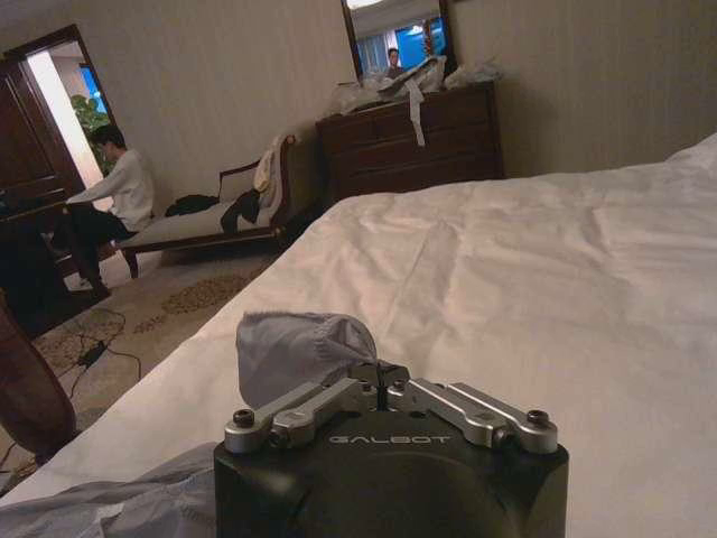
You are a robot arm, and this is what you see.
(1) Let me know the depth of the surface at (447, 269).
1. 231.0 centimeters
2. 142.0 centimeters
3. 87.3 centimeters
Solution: 3
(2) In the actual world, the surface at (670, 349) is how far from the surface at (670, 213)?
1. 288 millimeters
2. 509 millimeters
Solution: 2
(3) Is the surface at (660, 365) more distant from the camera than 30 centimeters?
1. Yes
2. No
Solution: 1
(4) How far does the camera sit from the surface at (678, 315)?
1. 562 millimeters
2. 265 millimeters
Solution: 1
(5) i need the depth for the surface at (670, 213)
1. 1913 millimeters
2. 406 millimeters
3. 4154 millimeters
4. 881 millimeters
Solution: 4
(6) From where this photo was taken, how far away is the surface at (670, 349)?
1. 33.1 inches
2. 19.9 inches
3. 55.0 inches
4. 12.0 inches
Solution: 2
